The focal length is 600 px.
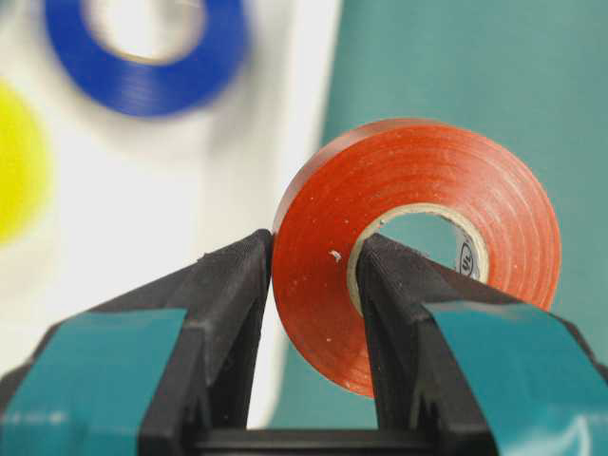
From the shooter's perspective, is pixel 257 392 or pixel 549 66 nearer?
pixel 257 392

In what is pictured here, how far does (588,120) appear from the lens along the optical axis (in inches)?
9.47

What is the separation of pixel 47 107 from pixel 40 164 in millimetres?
23

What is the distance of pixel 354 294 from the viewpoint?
13.7cm

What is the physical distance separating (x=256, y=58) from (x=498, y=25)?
9.6 cm

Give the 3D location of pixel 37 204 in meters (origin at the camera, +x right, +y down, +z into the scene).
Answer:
(-0.098, -0.007, 0.230)

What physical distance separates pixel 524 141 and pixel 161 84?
14.3 centimetres

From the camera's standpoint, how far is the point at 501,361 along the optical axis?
7.1 centimetres

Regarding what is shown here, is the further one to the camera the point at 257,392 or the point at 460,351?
the point at 257,392

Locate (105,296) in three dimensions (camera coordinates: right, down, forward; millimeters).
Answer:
(-73, 28, 235)

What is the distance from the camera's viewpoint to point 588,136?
0.791 feet

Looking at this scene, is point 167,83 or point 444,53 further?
point 444,53

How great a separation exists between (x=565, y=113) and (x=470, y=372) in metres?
0.200

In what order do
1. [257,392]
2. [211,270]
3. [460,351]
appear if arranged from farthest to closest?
[257,392] → [211,270] → [460,351]

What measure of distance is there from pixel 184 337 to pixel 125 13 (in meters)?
0.168

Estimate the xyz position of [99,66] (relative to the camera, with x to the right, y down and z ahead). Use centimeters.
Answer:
(-6.9, -5.6, 21.4)

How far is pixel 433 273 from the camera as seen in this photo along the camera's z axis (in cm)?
10.7

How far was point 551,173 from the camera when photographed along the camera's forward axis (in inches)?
9.51

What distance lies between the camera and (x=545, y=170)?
0.241 m

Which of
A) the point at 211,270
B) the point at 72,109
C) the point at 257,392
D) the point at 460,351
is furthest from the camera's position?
the point at 72,109

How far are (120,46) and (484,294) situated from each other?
0.167 meters

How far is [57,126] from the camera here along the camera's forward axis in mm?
232

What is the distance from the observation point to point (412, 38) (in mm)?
236
